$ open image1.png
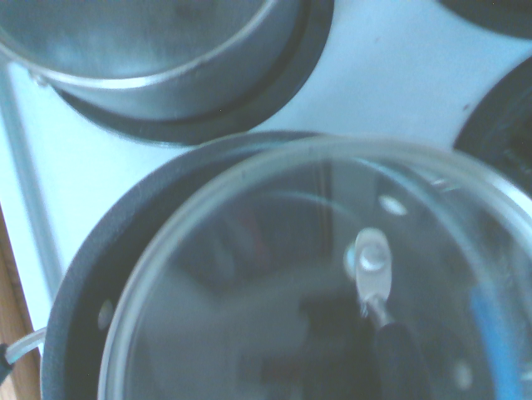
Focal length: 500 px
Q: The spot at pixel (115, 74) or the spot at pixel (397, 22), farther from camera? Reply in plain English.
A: The spot at pixel (397, 22), it's more distant.
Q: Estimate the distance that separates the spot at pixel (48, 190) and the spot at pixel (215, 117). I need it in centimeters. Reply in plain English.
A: The distance is about 11.4 cm.
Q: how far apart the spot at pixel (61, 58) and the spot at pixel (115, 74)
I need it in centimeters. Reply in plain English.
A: Roughly 2.4 cm in a straight line.
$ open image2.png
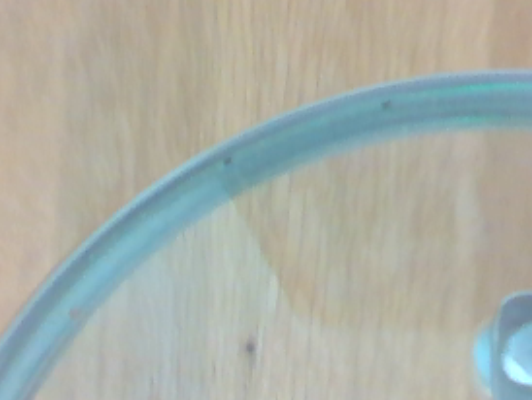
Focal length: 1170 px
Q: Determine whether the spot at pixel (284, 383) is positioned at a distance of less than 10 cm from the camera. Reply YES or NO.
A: NO
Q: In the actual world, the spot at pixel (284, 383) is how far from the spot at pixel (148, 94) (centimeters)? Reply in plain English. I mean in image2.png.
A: roughly 7.4 cm
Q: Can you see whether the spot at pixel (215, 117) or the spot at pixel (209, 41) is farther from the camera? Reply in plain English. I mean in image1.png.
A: The spot at pixel (215, 117) lies farther out.
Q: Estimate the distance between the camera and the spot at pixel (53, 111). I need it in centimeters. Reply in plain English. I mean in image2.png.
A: Roughly 26.7 cm from the viewpoint.
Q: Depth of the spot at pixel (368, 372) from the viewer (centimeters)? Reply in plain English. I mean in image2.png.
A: Maybe 27.4 cm.
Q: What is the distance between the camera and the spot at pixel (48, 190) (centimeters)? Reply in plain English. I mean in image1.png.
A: I'd say 31.6 cm.
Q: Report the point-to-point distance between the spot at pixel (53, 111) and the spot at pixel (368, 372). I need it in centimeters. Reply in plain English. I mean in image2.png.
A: Close to 9.4 cm.
